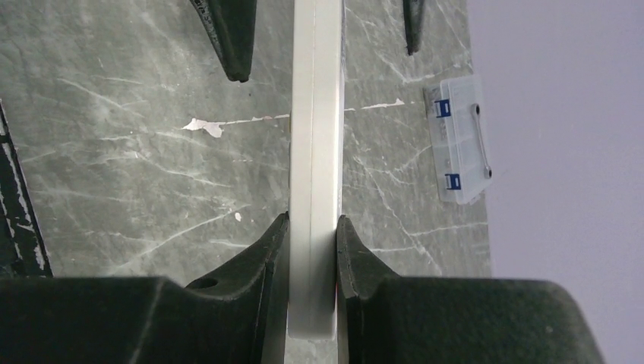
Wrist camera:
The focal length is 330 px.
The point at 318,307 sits 5 in from the camera.
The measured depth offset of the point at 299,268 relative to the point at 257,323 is 2 in.
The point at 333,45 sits 5 in from the camera.
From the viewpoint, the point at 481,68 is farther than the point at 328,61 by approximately 21 in.
